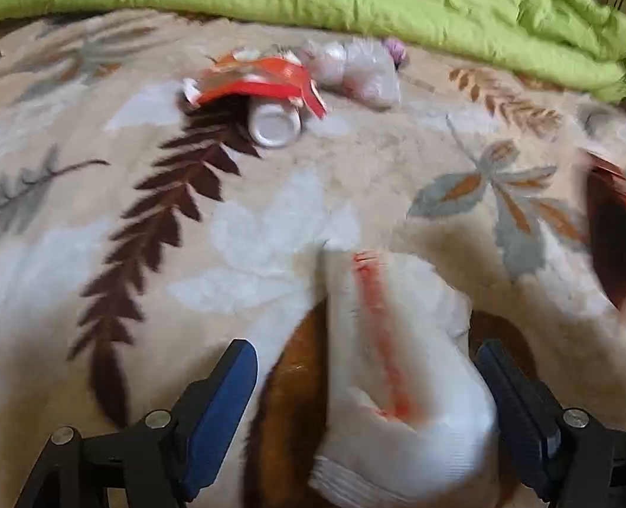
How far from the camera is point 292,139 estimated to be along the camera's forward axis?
21.4 cm

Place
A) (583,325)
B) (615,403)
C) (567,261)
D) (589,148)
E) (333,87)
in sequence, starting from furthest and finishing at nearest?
(589,148)
(333,87)
(567,261)
(583,325)
(615,403)

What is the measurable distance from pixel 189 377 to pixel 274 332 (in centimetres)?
3.7

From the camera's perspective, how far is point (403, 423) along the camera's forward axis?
0.08 m

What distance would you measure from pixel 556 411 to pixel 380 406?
4.7cm

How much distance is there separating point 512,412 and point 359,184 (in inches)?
5.99

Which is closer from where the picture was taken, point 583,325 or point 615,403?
point 615,403

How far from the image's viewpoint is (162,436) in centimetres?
7.2

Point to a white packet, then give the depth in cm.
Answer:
[398, 387], 9.1 cm

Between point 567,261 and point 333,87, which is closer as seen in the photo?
point 567,261

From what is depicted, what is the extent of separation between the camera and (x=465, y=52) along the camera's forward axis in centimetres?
38.0

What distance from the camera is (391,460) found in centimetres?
7.9

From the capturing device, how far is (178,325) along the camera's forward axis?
0.13 m

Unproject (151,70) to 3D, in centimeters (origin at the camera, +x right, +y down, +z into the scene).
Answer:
(-11.3, -12.0, 20.4)

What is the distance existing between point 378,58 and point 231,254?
0.18 metres

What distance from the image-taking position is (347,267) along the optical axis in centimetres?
14.1

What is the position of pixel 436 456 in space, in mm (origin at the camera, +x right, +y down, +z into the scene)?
(28, 50, 74)

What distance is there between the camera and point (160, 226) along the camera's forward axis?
0.16 m
